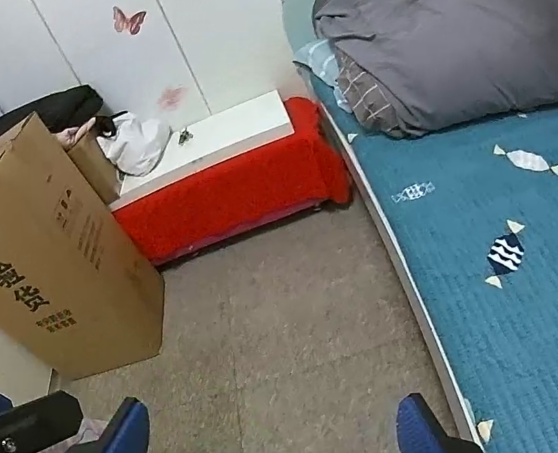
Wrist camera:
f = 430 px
Depth-wise, the point at column 233, row 162 or the point at column 365, row 198: which comes first?
point at column 365, row 198

Check whether the point at column 204, row 168 lies at a greater depth than the point at column 52, row 171.
yes

What depth would a depth sensor at the camera report for the point at column 235, row 255? Answer in cm. Number only.
158

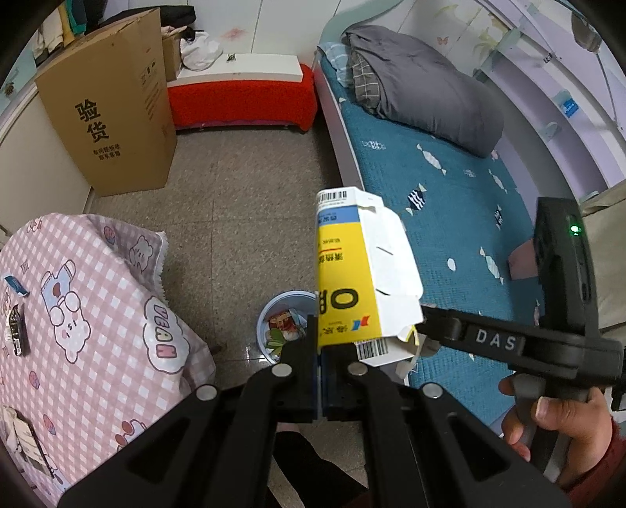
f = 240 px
Depth-wise, the point at column 337, row 301 or the point at column 218, row 170: which comes first?
point at column 337, row 301

Check whether the point at column 239, row 212 lies at a greater depth than the point at column 327, row 176.
no

What depth would a depth sensor at the camera report for the point at column 176, row 182? Answer in cm. Number only.
100

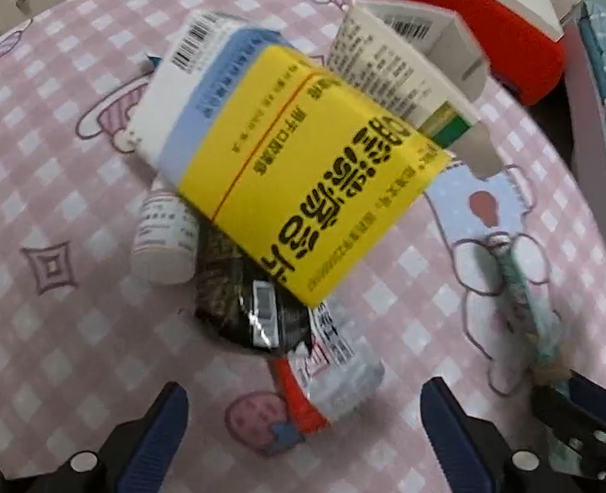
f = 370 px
Depth-wise, the point at column 10, row 292 or the point at column 548, row 307: which comes first?
point at column 10, row 292

Check whether the point at column 197, row 375 lies at a greater depth than the point at column 391, row 263.
no

What depth would a depth sensor at the camera report for the point at column 359, row 450? Answer in cm. Number only.
14

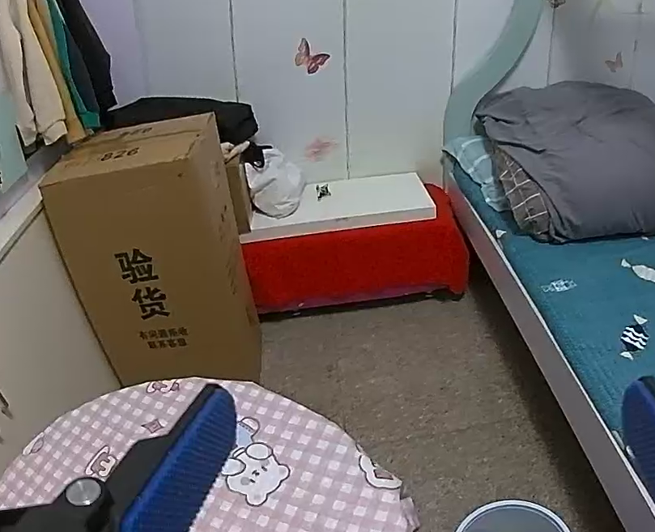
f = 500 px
Depth-wise, the point at column 427, row 343 or the point at column 56, row 240: which comes first?
point at column 56, row 240

Check whether the point at column 308, row 160 lies at a greater depth than the point at column 495, row 461.
yes

What depth would a depth sensor at the camera report for the point at column 502, row 22? Answer in cm. Number only.
160

